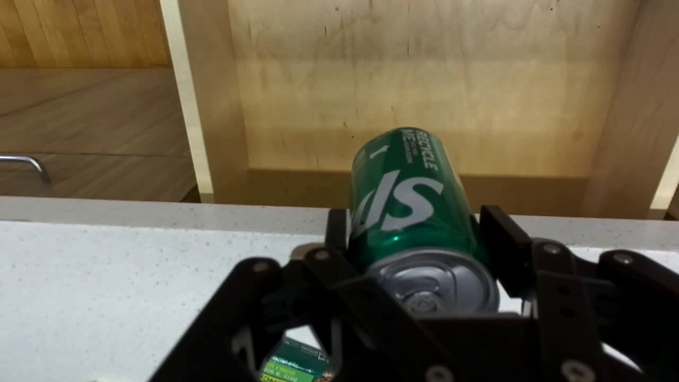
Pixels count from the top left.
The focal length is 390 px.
Looking at the bare drawer floor at (424,95) and the surface at (118,289), what sits nearer the lens is the surface at (118,289).
The image puts the surface at (303,266) at a depth of 0.123 meters.
The can at (405,197) is at a depth of 0.154 meters.
Along the optical axis, the surface at (149,286) is offset behind the surface at (461,319) by 0.195 meters.
